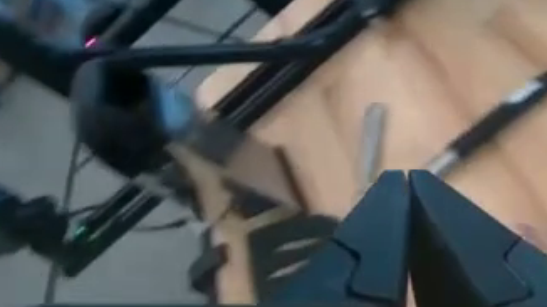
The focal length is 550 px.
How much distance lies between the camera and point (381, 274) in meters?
0.065

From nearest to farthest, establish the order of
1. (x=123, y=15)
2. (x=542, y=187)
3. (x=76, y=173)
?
(x=542, y=187), (x=123, y=15), (x=76, y=173)

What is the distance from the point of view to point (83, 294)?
2.575 metres

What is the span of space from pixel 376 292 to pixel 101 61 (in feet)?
1.646

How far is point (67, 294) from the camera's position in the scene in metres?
2.672

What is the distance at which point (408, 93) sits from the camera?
0.561 meters

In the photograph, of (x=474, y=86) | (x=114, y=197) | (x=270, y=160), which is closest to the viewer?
(x=474, y=86)

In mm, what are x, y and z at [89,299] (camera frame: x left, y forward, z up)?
(758, 2524, -608)

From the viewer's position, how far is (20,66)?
64.8 cm

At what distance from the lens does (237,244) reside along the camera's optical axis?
64.4 centimetres

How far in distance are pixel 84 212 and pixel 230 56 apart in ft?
1.389

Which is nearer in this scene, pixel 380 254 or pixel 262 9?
pixel 380 254

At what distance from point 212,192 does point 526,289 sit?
0.484 meters

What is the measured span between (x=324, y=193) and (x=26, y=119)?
445.2 cm

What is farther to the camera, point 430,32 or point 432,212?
point 430,32

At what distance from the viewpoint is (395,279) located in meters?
0.064

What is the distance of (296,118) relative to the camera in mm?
681

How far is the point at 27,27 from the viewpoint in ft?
2.092

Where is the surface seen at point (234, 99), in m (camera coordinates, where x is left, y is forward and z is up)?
(0.051, 0.767, 0.075)

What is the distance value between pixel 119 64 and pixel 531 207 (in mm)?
390

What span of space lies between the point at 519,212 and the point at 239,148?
0.292 m

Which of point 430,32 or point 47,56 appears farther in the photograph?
point 47,56

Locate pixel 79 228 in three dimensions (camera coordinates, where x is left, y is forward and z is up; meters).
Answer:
(0.274, 0.856, -0.106)
